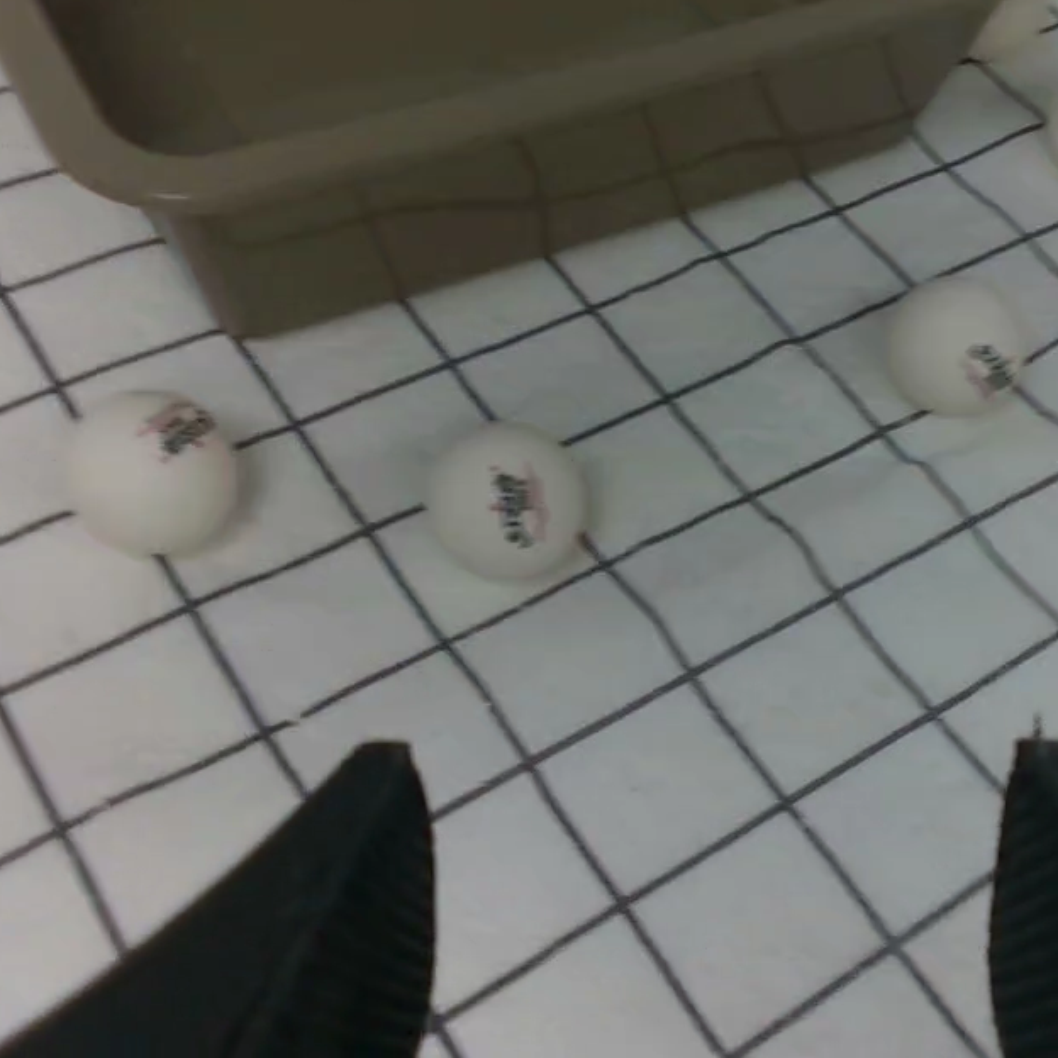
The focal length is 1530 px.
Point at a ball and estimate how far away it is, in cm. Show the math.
Pixel: (148, 462)
Edge pixels: (152, 392), (152, 553)
Size in pixels = 553 - 392 = 161 px
Physical size ≈ 3.9 cm
Depth = focal length × physical size / size in pixels = 1530 × 3.9 / 161 = 37.1 cm
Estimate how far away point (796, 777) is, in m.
0.374
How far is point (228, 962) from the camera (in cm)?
8.2
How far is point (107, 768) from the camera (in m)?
0.351
